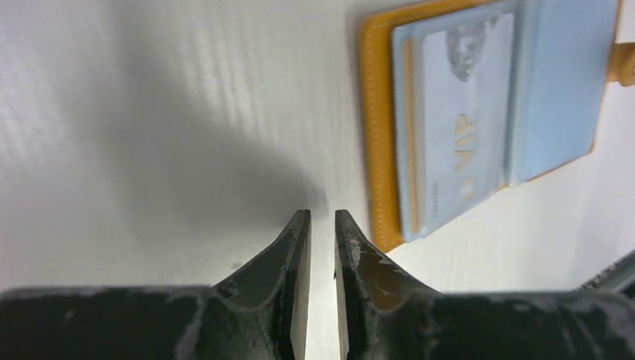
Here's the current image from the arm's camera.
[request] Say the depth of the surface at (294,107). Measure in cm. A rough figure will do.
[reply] 13
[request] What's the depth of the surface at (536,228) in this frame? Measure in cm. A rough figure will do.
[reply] 25
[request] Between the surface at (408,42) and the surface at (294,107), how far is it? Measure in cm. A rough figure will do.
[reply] 5
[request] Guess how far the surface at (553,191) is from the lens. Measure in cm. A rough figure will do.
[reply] 24
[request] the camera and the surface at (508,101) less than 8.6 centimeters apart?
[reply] no
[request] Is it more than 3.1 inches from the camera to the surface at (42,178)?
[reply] yes
